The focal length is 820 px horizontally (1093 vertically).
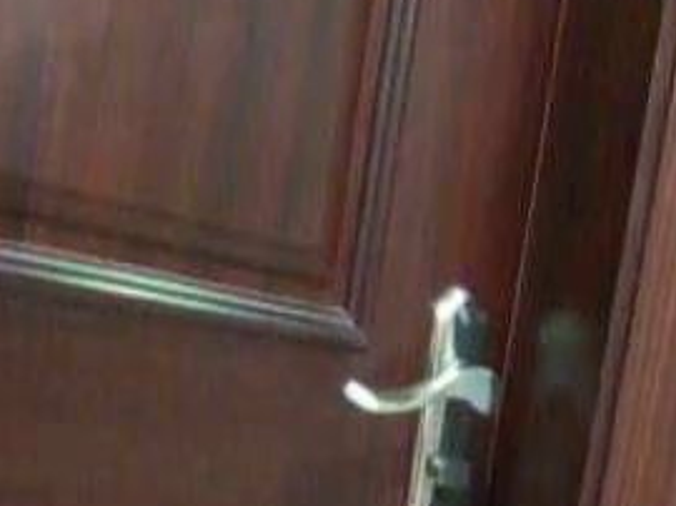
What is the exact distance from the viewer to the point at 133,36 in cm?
47.4

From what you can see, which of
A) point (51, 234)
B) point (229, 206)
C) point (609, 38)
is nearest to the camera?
point (51, 234)

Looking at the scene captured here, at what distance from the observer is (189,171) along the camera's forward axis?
491mm

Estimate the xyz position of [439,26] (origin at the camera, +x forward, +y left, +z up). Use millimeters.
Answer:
(556, -64, 109)

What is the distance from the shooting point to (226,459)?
507mm

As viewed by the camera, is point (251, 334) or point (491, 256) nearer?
point (251, 334)

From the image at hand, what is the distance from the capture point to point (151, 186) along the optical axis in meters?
0.48

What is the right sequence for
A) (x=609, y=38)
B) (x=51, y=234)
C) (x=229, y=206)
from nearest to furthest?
(x=51, y=234) → (x=229, y=206) → (x=609, y=38)

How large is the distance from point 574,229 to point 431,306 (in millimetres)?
100

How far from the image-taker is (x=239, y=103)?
50.2 cm

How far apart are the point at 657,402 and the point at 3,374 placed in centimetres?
38.9

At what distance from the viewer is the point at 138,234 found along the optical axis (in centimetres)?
48.0

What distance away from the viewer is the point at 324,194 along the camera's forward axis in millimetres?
528

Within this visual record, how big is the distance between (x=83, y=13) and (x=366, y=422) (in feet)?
0.85

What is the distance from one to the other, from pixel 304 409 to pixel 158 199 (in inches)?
5.43

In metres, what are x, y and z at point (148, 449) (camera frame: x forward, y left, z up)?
(0.486, 0.117, -0.090)

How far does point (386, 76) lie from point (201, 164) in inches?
5.13

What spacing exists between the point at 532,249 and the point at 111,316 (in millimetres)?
289

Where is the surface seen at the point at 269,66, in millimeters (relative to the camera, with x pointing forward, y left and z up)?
(509, 44, 84)

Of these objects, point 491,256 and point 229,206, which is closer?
point 229,206

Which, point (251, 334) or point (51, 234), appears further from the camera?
point (251, 334)

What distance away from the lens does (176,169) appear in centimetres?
48.8

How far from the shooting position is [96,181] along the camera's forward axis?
46.8 centimetres
